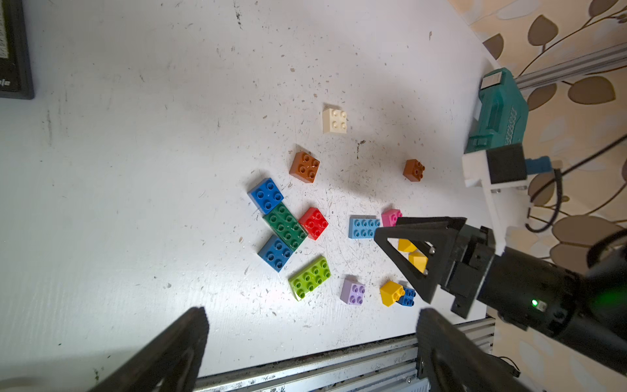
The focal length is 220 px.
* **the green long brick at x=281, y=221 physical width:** 0.032 metres
